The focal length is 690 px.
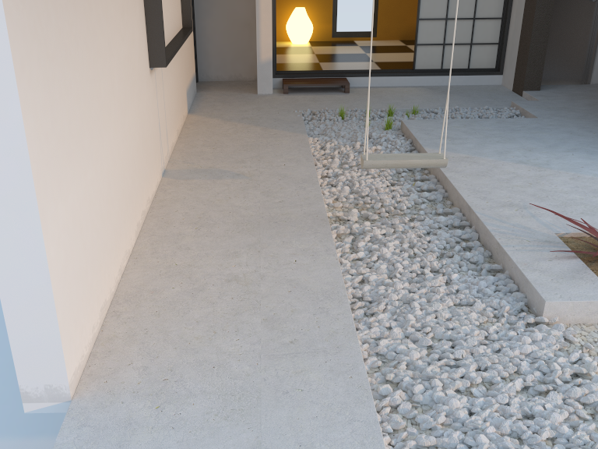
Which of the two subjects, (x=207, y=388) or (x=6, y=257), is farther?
(x=207, y=388)

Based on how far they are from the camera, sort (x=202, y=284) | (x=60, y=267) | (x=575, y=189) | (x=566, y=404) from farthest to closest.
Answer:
(x=575, y=189), (x=202, y=284), (x=566, y=404), (x=60, y=267)

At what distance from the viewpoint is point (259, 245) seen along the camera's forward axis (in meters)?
3.69

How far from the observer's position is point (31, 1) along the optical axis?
215cm

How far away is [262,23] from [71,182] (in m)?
5.08

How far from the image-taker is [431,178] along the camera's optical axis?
4.88 meters

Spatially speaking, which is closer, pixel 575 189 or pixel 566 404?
pixel 566 404

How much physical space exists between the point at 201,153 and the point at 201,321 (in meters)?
2.62

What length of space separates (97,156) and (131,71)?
994mm

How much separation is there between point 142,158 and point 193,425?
84.4 inches

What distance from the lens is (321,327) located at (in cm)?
288

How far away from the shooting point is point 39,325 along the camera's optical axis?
2.27 meters

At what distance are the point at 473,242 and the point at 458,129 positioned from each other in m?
2.22

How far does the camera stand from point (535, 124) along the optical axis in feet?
19.6

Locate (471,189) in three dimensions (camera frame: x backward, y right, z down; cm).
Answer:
(-437, 107, -21)

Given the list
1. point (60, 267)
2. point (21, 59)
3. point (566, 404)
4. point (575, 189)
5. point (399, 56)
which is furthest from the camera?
point (399, 56)

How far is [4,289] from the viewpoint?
221 centimetres

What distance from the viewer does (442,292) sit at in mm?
3261

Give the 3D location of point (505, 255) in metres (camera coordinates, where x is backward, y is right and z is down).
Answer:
(-3.49, 1.04, 0.16)

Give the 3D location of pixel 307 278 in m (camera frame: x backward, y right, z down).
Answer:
(-3.32, 0.04, 0.26)

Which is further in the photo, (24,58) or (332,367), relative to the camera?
(332,367)

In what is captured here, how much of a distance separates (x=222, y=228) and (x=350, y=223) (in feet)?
2.48

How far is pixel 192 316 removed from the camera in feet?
9.71
